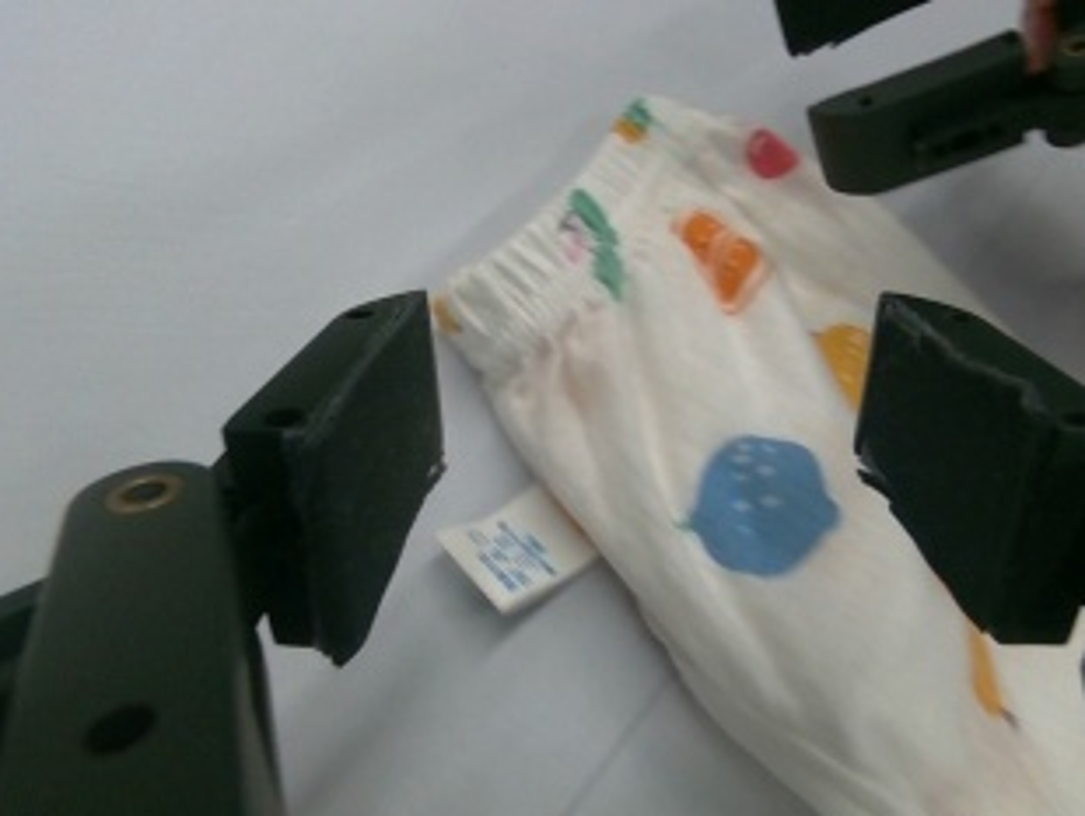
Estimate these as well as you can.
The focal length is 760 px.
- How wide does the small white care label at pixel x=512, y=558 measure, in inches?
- Looks like 1 in.
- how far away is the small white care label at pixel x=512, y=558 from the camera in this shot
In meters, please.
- That's 0.15 m.
